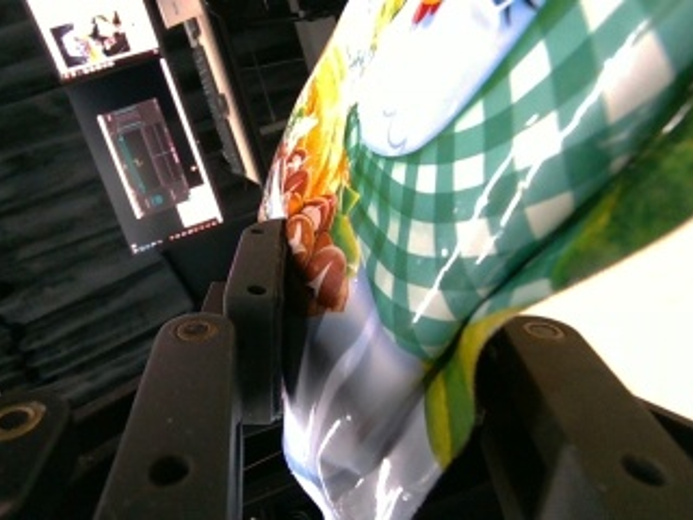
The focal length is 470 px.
How far into the scene is the lit monitor at (x=148, y=163), counting from the camera?
[a] 1547 millimetres
[b] 715 millimetres
a

Work out how far the bag at (x=505, y=163) is from the camera's viewpoint.
[a] 8 millimetres
[b] 57 millimetres
[c] 15 millimetres
[d] 29 millimetres
b

How far from the camera would you say the spot at pixel (x=323, y=423) is?
[a] 462 millimetres
[b] 260 millimetres
[c] 146 millimetres
[d] 82 millimetres
d

